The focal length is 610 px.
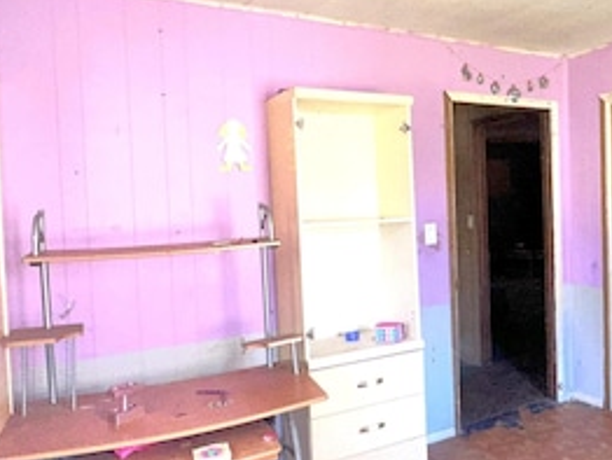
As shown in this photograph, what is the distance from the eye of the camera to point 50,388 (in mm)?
2829

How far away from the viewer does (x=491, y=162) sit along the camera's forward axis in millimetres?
5975

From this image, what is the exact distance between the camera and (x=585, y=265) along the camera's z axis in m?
3.87

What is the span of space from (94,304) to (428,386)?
186 centimetres

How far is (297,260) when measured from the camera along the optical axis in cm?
293

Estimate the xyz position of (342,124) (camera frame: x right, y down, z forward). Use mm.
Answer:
(237, -580, 3418)

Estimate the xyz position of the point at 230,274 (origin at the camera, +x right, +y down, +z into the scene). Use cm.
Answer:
(-32, 21, 322)

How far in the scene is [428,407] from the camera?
3701 millimetres

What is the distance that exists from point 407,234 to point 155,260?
120 centimetres

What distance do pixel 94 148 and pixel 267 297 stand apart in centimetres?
102

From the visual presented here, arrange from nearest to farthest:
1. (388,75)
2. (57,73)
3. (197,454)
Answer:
(197,454)
(57,73)
(388,75)

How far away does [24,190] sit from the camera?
294 centimetres

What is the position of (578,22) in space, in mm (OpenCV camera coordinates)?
(1529, -1176, 3146)

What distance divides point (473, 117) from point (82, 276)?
3620mm

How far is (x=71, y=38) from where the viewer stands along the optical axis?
9.74ft

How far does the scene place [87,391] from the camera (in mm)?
3024

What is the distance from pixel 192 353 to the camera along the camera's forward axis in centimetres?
316

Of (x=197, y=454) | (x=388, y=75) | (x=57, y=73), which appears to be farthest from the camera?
(x=388, y=75)

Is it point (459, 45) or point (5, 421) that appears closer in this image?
point (5, 421)

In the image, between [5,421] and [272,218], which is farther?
[272,218]

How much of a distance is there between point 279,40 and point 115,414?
189cm

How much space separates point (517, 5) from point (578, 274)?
1.96 meters

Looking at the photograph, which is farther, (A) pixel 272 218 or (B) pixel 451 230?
(B) pixel 451 230
